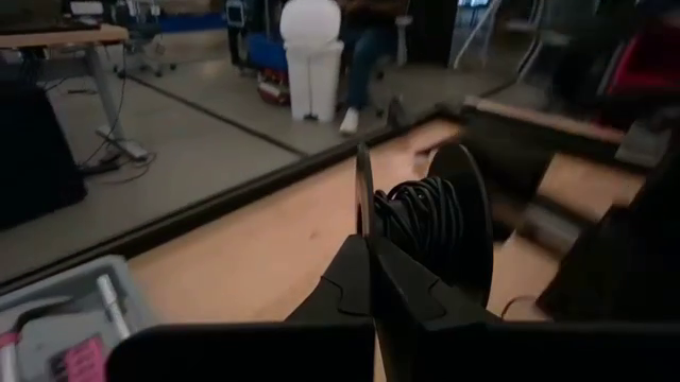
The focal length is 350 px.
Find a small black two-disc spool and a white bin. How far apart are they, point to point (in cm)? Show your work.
Small black two-disc spool: pixel (465, 271), depth ≈ 13.1 cm
White bin: pixel (312, 62), depth ≈ 258.0 cm
Gap in the image plane ≈ 105.6 cm
Depth gap = 258.0 − 13.1 = 244.9 cm
Straight-line distance = √(gap in the image plane² + depth gap²) = √(105.6² + 244.9²) = 266.7 cm
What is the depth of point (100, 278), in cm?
25.3
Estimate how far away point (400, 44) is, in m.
2.836
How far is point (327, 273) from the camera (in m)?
0.079
